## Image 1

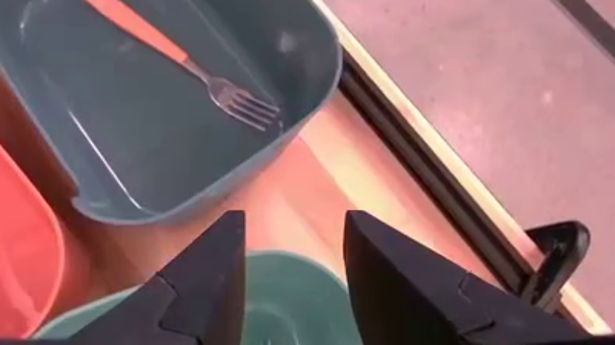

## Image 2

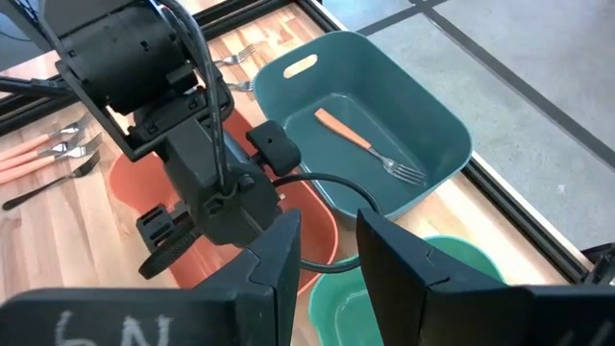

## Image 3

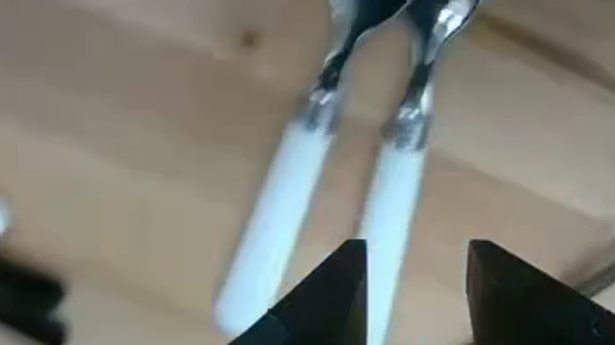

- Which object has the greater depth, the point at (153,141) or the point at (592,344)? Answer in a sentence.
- Given the point at (153,141) and the point at (592,344), the farther one from the lens is the point at (153,141).
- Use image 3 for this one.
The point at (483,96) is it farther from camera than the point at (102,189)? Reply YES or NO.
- NO
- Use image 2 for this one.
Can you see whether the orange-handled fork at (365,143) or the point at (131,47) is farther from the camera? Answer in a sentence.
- Comparing how far the orange-handled fork at (365,143) and the point at (131,47) are from the camera, the farther is the orange-handled fork at (365,143).
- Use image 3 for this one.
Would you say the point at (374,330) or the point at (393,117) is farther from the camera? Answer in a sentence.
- Depth comparison of the point at (374,330) and the point at (393,117): the farther is the point at (374,330).
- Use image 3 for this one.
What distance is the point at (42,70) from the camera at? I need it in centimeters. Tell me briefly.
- The point at (42,70) is at a depth of 17.9 cm.
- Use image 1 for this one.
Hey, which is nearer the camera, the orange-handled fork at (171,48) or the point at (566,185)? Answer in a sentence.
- Of the orange-handled fork at (171,48) and the point at (566,185), the shallower in depth is the orange-handled fork at (171,48).
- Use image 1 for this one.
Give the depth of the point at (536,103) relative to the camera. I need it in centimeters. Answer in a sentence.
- Relative to the camera, the point at (536,103) sits at a depth of 140.3 cm.
